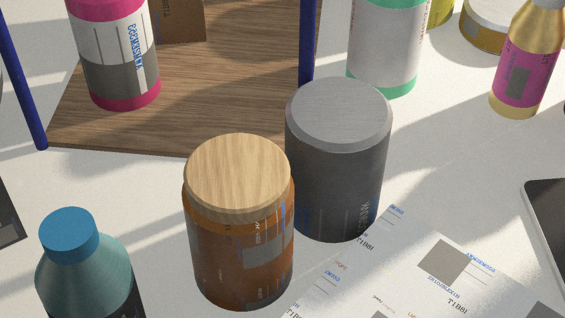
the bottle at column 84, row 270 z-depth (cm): 38.5
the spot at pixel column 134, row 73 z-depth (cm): 59.8
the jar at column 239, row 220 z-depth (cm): 41.7
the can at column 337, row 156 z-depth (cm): 46.0
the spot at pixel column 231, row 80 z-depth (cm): 65.3
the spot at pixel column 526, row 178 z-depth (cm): 58.2
